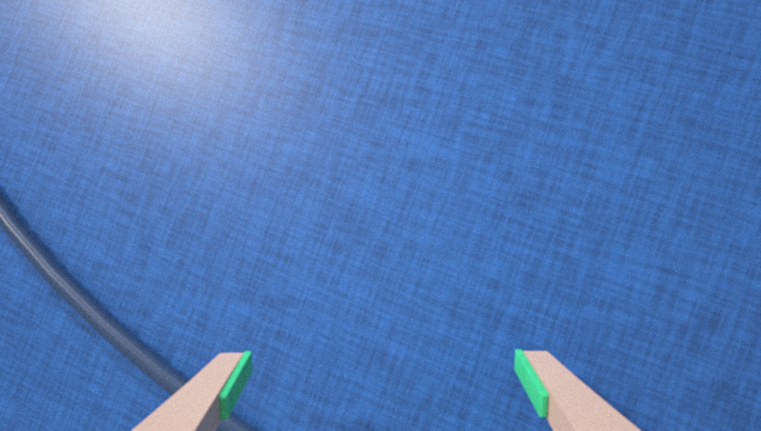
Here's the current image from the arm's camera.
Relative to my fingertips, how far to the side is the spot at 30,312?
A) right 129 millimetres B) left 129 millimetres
B) left 129 millimetres
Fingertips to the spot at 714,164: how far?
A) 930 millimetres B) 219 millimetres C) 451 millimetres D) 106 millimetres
D) 106 millimetres
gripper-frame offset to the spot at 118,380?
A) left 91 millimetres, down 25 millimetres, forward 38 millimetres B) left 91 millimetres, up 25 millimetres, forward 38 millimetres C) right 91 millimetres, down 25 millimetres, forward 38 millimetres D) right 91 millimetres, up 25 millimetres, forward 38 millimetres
A) left 91 millimetres, down 25 millimetres, forward 38 millimetres
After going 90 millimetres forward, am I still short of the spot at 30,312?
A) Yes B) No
B) No
